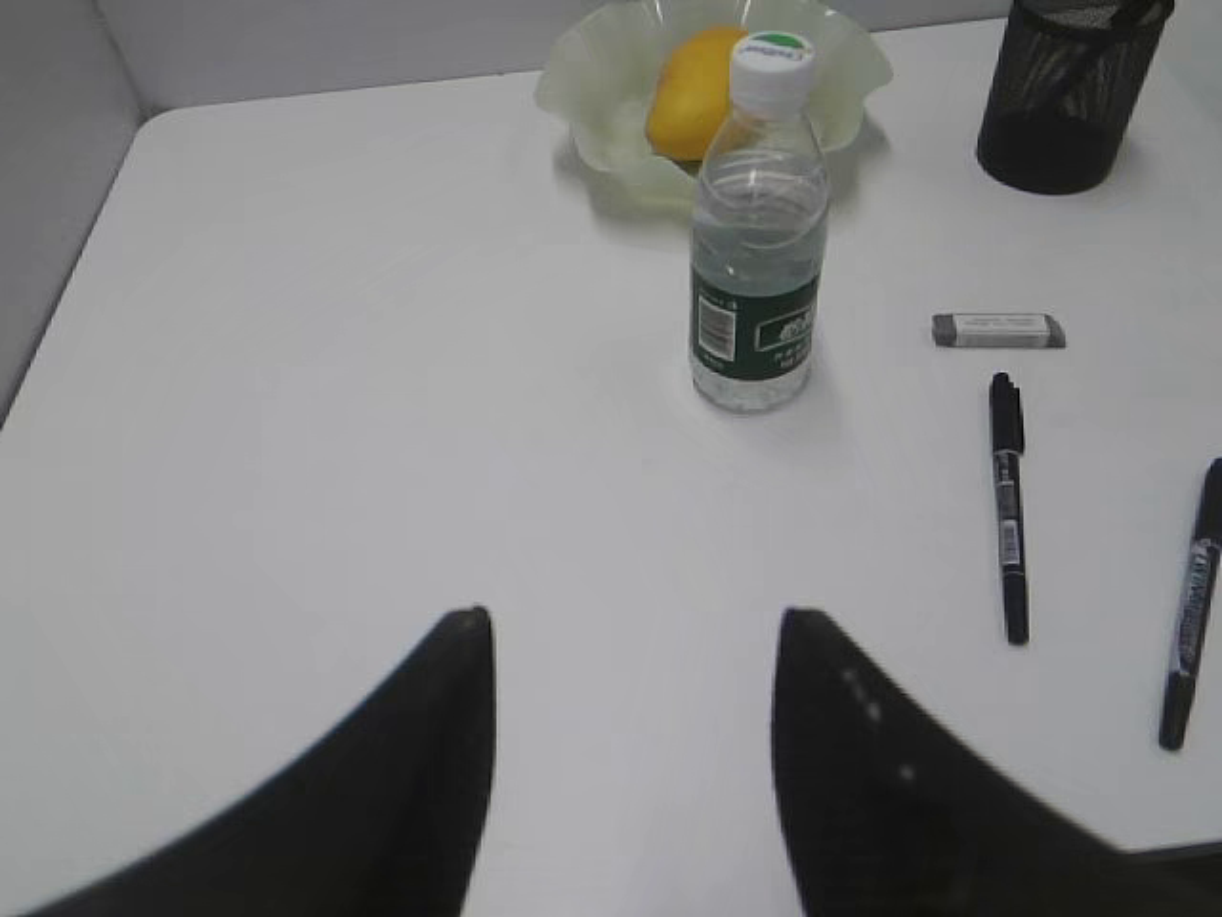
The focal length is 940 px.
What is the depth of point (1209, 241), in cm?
51.1
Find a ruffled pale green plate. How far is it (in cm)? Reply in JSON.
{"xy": [604, 65], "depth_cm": 61.7}
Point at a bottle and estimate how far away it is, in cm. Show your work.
Pixel: (760, 186)
Edge pixels: (693, 215), (826, 229)
Apparent span = √((826 − 693)² + (229 − 215)²) = 134 px
Actual span ≈ 5.4 cm
Depth = focal length × actual span / apparent span = 940 × 5.4 / 134 = 37.9 cm
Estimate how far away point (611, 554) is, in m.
0.408
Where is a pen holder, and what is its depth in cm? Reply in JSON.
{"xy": [1075, 56], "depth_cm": 48.8}
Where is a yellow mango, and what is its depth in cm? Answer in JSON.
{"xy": [690, 109], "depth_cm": 55.5}
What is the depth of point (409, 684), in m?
0.096
